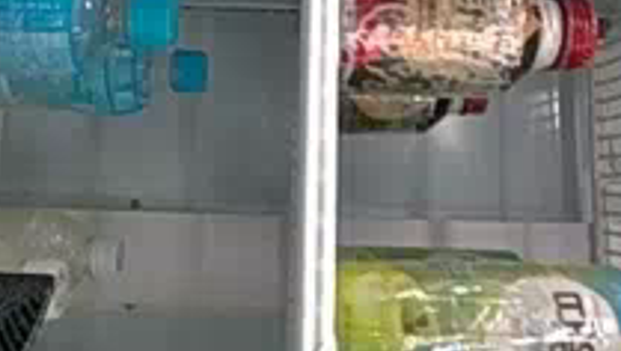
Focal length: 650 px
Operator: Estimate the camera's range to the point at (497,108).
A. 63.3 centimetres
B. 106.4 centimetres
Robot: A
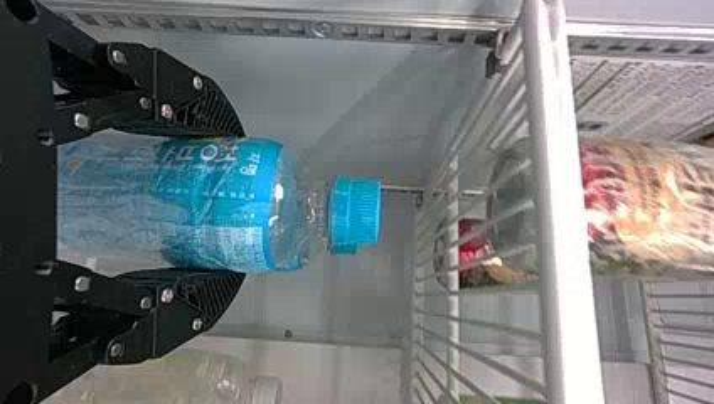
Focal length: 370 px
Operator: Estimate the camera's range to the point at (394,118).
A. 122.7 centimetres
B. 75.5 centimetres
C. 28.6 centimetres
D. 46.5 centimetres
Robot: C
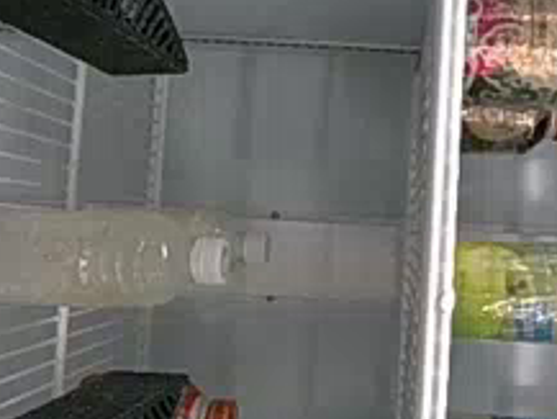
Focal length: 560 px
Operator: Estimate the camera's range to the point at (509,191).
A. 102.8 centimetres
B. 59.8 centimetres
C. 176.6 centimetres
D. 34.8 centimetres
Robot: B
